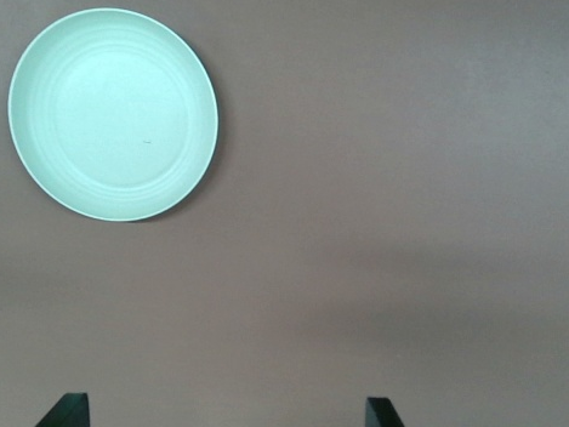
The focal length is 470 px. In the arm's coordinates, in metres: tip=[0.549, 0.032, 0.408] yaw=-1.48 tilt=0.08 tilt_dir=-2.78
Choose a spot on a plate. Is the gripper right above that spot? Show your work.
Plate: at (115, 120)
Spot straight below the gripper: (242, 218)
Error right in the image ≈ -0.142 m
Error up in the image ≈ 0.114 m
Image right, in the arm's axes = (cos(yaw), sin(yaw)) = (cos(-1.48), sin(-1.48)) = (0.091, -0.996)
Image up, in the arm's axes = (-sin(yaw), cos(yaw)) = (0.996, 0.091)
Move = error right × image right + error up × image up = -0.142 × (0.091, -0.996) + 0.114 × (0.996, 0.091) = (0.101, 0.152) m
Goal = tip + move = (0.549, 0.032) + (0.101, 0.152) = (0.650, 0.184) m
Distance to move = √(0.101² + 0.152²) = 0.182 m
Lined up (within 0.02 m)? 0.182 ≥ 0.02, so no
